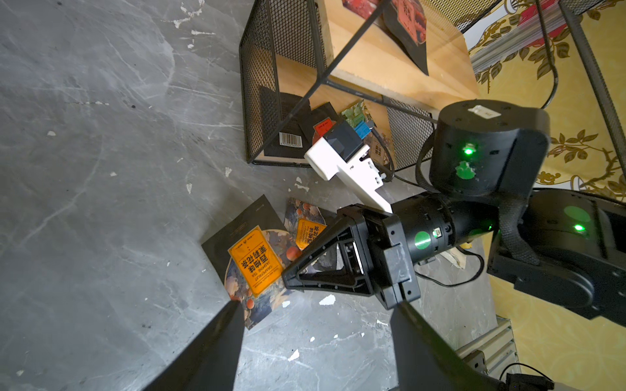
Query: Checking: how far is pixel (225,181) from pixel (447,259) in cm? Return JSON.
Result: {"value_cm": 49.4}
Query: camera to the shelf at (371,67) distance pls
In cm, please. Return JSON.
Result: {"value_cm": 16.9}
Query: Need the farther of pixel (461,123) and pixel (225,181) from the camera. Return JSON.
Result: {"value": "pixel (225,181)"}
